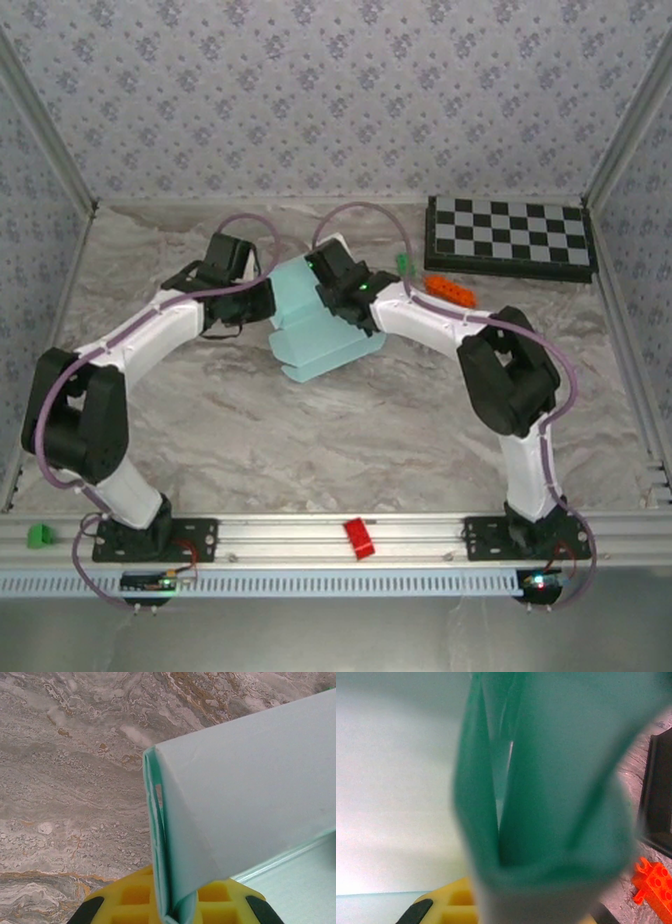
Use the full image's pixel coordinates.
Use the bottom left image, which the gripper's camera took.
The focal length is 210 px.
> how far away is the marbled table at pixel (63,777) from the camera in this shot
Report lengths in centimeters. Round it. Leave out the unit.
18
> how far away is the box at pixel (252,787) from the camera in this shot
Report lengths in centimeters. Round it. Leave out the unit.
7
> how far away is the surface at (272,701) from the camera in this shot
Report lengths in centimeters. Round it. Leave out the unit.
26
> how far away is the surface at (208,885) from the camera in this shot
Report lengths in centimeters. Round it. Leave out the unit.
7
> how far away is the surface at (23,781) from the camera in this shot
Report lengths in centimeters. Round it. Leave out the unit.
17
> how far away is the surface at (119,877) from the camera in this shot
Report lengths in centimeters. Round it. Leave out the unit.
19
